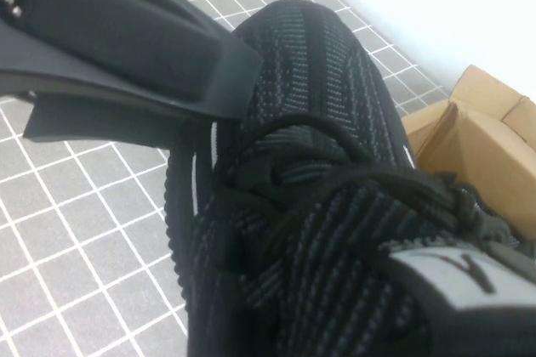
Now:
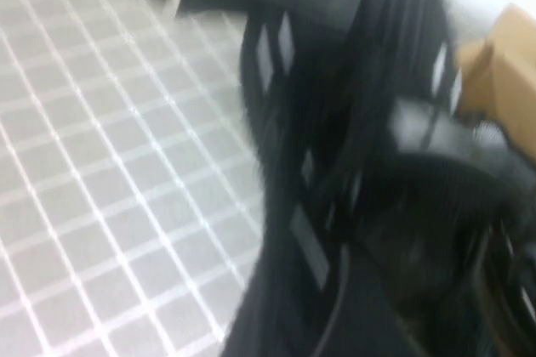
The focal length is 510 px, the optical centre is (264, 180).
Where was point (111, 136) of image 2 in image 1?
[71, 216]
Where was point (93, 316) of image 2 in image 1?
out of view
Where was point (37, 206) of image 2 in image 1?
out of view
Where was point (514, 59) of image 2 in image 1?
[478, 120]
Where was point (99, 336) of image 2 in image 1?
out of view
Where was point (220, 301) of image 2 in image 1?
out of view
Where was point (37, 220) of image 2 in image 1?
out of view
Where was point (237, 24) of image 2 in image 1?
hidden
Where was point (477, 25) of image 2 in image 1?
[439, 82]
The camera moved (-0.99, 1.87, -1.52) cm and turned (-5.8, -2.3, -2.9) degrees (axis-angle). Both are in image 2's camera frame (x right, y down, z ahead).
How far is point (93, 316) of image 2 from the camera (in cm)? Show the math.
In image 1: out of view, so can't triangulate
Estimated depth ≈ 40.3 cm
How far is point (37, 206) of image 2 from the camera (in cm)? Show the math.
In image 1: out of view, so can't triangulate
Estimated depth ≈ 44.3 cm
